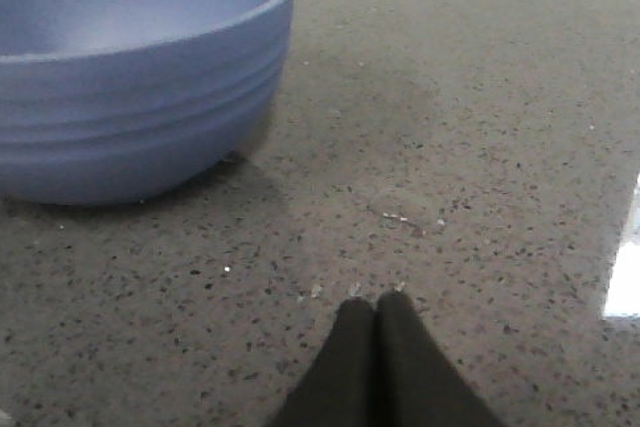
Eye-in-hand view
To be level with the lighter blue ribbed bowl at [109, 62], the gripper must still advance 76mm.
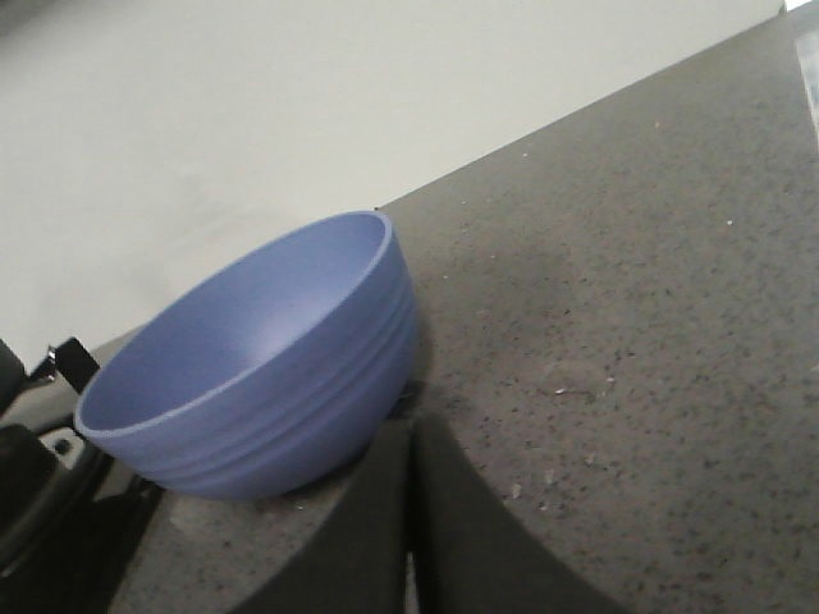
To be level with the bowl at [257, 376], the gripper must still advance 79mm.
